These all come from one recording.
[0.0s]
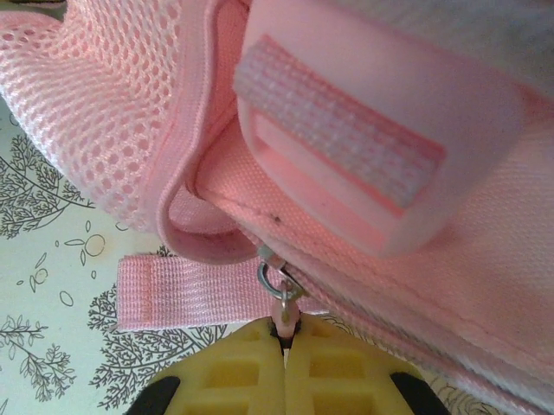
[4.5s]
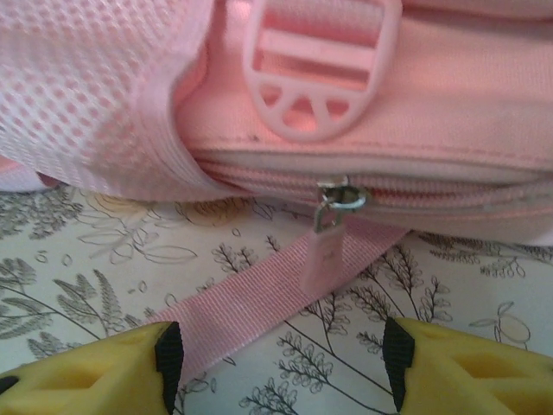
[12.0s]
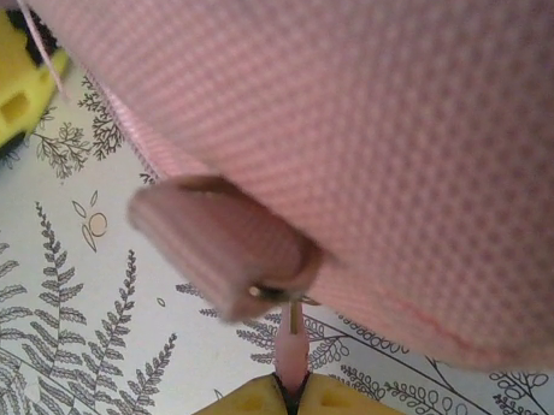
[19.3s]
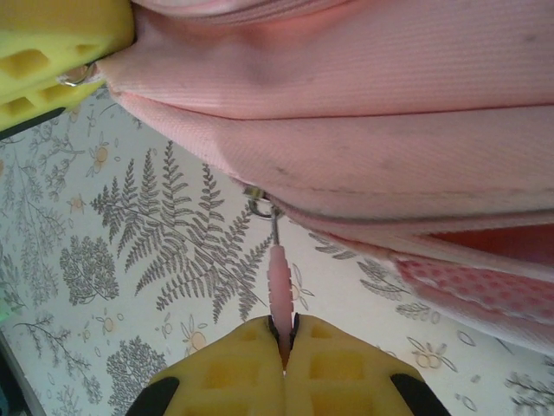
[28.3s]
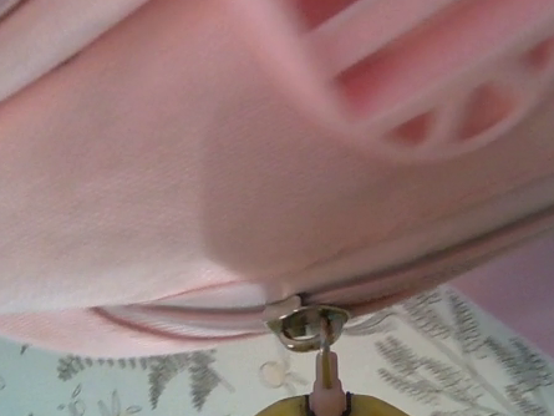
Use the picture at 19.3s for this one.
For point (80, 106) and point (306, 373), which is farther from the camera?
Point (80, 106)
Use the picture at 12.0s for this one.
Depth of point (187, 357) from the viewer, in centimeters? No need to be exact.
13 centimeters
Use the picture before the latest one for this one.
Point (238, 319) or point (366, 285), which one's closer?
Point (366, 285)
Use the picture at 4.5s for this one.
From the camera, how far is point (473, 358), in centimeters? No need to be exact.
7 centimeters
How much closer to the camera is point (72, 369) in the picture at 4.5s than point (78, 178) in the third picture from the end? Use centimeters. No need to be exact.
8 centimeters
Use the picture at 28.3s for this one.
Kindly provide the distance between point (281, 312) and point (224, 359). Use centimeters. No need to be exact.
8 centimeters
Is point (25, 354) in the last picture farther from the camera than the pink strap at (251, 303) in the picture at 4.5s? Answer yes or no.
Yes
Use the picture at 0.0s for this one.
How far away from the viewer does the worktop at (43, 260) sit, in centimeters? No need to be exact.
14 centimeters
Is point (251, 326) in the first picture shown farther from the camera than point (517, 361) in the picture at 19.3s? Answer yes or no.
No
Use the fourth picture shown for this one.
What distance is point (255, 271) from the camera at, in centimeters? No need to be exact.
18 centimeters
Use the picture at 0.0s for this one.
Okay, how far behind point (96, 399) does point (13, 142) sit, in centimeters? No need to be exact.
5 centimeters
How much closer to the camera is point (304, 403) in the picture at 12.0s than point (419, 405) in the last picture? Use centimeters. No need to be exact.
5 centimeters
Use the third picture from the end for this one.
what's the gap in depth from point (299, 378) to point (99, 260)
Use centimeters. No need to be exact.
5 centimeters
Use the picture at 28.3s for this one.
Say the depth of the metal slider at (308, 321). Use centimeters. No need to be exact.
9 centimeters
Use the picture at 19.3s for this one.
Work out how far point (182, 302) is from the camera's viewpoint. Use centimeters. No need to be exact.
20 centimeters
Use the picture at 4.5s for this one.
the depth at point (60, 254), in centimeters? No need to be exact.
13 centimeters
